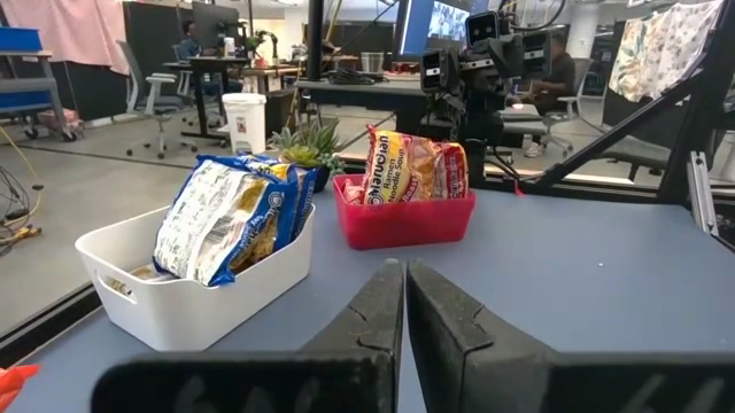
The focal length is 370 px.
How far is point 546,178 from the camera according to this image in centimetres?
72.3

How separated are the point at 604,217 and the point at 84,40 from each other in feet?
17.328

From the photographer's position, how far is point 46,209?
2.556 meters

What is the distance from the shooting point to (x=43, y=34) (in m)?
3.904

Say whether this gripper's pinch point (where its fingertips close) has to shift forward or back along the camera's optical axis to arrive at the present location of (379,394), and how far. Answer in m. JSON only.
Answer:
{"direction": "back", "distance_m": 0.073}

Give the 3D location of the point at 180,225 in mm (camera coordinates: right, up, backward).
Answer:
(-178, -15, -347)

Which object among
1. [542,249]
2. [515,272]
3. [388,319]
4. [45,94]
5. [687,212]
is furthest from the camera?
[45,94]

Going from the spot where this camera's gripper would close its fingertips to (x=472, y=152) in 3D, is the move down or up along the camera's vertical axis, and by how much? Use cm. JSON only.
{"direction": "up", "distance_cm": 13.0}

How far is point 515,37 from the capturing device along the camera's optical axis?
49.4cm

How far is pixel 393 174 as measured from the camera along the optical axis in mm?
463

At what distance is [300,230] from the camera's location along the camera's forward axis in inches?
15.75

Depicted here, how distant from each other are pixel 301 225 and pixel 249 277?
0.086 m

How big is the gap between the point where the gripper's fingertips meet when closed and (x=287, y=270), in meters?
0.297

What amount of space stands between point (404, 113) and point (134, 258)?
90.8 centimetres

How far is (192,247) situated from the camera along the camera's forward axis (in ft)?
1.083

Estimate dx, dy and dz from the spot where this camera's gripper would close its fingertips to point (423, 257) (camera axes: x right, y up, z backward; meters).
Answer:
(0.057, -0.042, -0.367)

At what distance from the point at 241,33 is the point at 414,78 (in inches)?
150.15

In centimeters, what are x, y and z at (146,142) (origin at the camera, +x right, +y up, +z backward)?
(-252.1, 75.5, -415.1)

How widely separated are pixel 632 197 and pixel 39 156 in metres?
4.785

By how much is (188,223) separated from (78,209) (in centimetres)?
291.1

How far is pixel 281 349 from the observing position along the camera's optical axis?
0.323 metres

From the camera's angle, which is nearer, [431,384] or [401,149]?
[431,384]

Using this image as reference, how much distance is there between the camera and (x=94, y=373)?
0.959 ft

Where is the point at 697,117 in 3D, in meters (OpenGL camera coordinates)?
(0.555, 0.157, -0.625)

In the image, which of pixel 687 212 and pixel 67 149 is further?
pixel 67 149

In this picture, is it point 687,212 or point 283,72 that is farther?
point 283,72

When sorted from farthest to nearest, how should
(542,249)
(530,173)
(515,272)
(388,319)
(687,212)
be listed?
(530,173), (687,212), (542,249), (515,272), (388,319)
